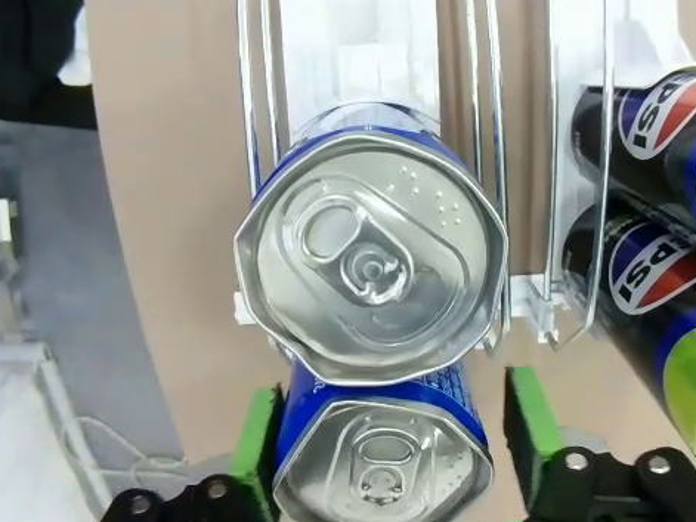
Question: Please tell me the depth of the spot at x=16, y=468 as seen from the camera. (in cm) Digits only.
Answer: 118.9

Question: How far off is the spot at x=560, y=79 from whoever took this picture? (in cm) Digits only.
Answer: 21.6

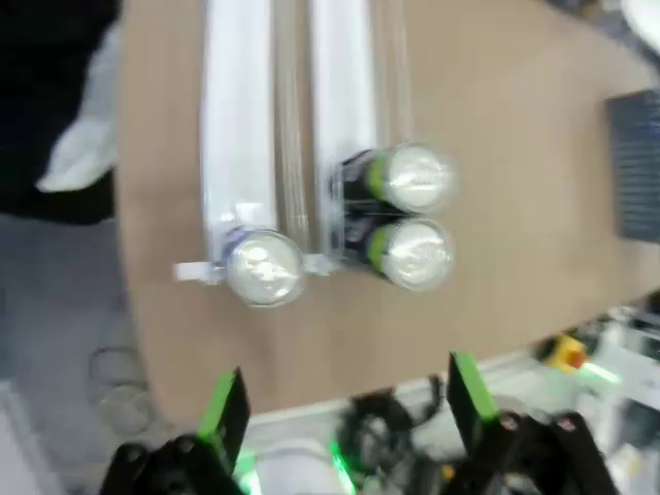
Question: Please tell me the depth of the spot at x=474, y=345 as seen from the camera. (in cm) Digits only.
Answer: 48.5

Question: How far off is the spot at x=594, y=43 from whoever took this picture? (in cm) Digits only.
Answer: 55.2

